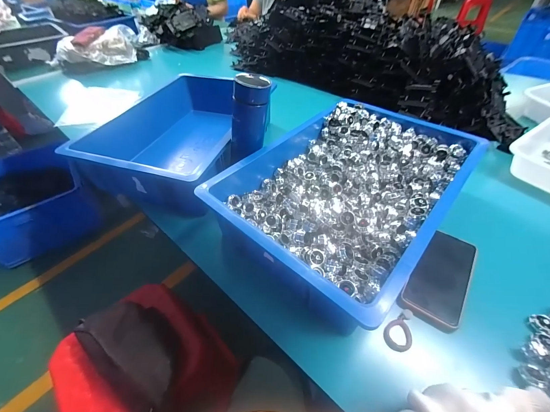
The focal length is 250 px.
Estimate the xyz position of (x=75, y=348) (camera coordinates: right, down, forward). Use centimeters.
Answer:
(-47.5, 33.9, 60.3)

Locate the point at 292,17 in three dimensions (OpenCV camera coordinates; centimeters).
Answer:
(6.5, -70.0, 93.7)

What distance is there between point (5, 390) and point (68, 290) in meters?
0.40

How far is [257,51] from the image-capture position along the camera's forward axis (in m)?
1.13

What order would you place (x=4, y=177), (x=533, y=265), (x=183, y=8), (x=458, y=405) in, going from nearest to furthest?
(x=458, y=405) → (x=533, y=265) → (x=183, y=8) → (x=4, y=177)

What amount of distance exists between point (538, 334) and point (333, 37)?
93.6cm

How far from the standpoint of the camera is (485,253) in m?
0.70

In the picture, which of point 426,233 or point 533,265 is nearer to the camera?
point 426,233

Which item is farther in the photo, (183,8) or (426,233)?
(183,8)

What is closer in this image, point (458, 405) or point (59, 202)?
point (458, 405)

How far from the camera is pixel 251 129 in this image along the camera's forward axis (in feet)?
1.58

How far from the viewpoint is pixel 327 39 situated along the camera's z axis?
2.896 feet

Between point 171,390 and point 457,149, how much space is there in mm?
766

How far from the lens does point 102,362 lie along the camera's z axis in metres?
0.52

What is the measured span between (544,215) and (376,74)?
1.888 ft

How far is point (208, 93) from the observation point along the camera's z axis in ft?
2.90

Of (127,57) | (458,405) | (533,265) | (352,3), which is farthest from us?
(127,57)

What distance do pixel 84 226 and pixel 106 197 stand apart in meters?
0.24

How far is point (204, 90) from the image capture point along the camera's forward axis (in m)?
0.87

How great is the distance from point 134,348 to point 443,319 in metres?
0.56

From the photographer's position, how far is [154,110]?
2.475ft

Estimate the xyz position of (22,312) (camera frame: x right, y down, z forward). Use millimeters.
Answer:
(-1165, 490, 1168)

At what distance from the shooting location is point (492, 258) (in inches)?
27.41
